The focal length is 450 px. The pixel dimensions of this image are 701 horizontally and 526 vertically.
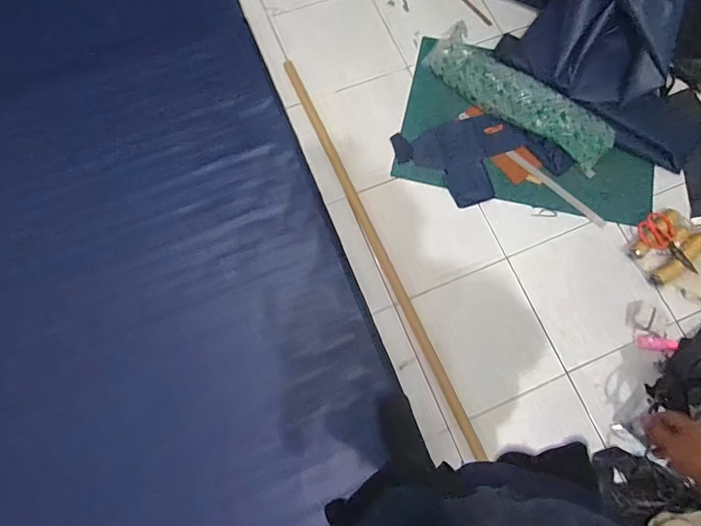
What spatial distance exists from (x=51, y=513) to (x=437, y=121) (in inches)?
68.68

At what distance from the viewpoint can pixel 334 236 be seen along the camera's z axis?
4.974 ft

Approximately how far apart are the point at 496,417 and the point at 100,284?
1358mm

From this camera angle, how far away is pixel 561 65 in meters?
1.46

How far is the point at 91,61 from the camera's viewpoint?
1.92 m

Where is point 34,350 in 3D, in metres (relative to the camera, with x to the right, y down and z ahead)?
(-0.991, 0.277, 1.532)

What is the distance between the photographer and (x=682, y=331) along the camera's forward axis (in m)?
1.32

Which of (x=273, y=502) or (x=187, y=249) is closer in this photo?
(x=273, y=502)

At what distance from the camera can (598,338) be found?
135.0cm

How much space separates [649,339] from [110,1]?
7.641ft

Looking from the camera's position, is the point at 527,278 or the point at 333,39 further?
the point at 333,39

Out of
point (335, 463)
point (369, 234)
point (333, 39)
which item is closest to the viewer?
point (335, 463)

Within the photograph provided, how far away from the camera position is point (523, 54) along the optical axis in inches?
63.09

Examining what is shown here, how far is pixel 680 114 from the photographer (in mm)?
1491

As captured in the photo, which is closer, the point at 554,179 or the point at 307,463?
the point at 307,463

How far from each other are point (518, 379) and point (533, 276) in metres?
0.34

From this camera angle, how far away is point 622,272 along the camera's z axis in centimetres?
140.8

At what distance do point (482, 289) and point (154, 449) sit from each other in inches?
45.78

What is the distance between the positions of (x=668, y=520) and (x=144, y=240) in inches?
72.09

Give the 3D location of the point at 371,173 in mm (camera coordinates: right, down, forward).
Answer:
(76, -302, 1525)

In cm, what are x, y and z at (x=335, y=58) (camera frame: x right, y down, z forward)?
(-5.1, -76.0, 169.2)

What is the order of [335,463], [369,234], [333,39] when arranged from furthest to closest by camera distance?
[333,39]
[369,234]
[335,463]

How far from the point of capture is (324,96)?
1.62 m
